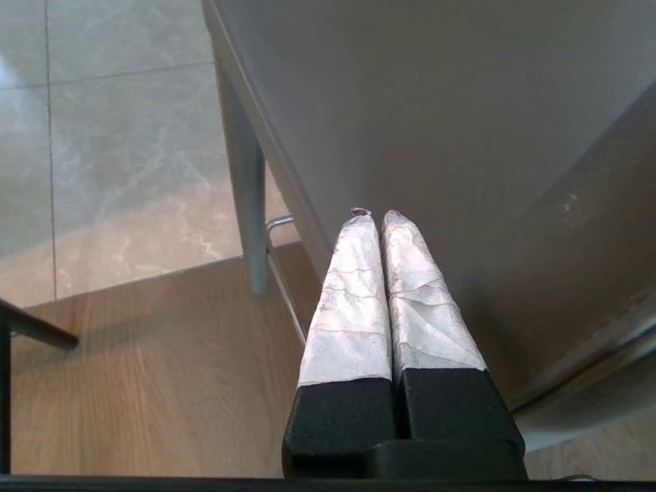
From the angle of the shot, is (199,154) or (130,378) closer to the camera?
(130,378)

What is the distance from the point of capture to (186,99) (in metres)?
1.112

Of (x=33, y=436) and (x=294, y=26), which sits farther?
(x=33, y=436)

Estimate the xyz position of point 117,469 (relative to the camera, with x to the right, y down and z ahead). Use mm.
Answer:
(-323, 344, 678)

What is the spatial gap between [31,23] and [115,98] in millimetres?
389

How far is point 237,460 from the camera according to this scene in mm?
693

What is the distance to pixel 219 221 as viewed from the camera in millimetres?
924

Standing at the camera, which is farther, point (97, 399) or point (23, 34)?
point (23, 34)

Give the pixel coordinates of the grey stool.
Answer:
(482, 137)

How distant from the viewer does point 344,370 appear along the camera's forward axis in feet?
0.279

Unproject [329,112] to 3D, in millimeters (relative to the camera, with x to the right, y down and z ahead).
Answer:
(2, -86, 284)

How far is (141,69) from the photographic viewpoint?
1.154 metres

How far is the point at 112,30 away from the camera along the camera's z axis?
122.7cm

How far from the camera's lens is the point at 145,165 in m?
0.990

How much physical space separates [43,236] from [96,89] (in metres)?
0.433

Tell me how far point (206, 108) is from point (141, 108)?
154 mm

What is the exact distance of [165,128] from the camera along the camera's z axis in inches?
41.50
